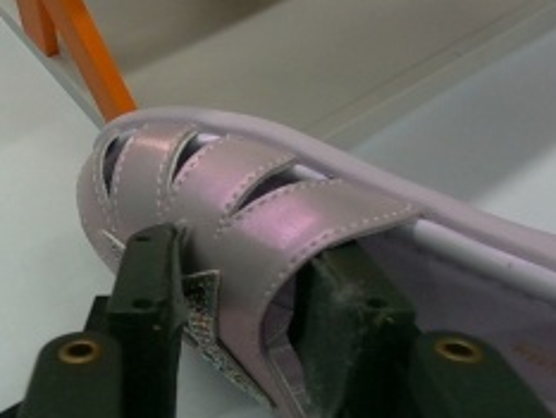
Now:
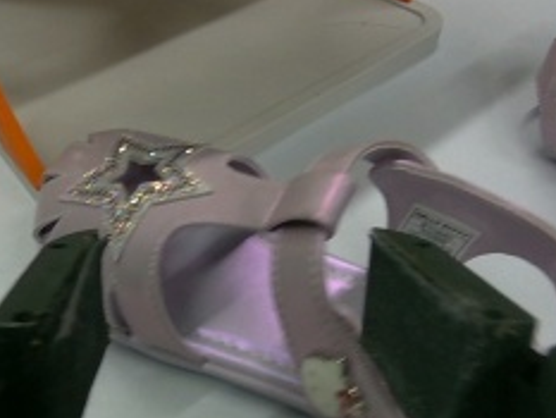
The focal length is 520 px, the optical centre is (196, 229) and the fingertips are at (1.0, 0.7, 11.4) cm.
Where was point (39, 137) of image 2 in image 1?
[143, 107]
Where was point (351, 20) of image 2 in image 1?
out of view
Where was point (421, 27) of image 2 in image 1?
out of view
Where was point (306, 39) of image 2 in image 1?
out of view
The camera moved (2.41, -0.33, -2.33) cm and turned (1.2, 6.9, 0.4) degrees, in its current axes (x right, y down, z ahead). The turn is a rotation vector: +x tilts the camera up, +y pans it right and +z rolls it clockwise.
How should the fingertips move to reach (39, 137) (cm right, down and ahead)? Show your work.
Match in image 1: (143, 107)
Lens distortion: small
Corrected for the turn = (143, 107) rotated by (-1.2, -6.9, -0.4) degrees = (78, 117)
Disparity in x = 78 - 39 = 39 px
Pixels from centre = 78 - 196 = -118 px
Depth = (focal length * move right - pixels from centre * move ahead) / disparity = (520 * 2.41 - (-118) * (-2.33)) / 39 = (1253.2 - 274.94) / 39 = 978.26 / 39 = 25.1 cm
Right of the camera = (x - centre x) * depth / focal length = (39 - 196) * 25.1 / 520 = -7.6 cm
Down from the camera = (y - centre y) * depth / focal length = (137 - 229) * 25.1 / 520 = -4.4 cm
Offset = (right, down, depth) - fingertips = (-7.6, -4.4, 25.1) - (1.0, 0.7, 11.4) = (-8.6, -5.1, 13.7) cm
Is that point where the fingertips would close? no
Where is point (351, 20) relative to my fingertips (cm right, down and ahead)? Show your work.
Match in image 1: out of view, so can't triangulate
Estimated depth ~ 30.5 cm
Right of the camera ~ 9.2 cm
Down from the camera ~ -12.4 cm
Offset = (right, down, depth) - fingertips = (9.2, -12.4, 30.5) - (1.0, 0.7, 11.4) = (8.2, -13.1, 19.1) cm
Is that point where the fingertips would close? no
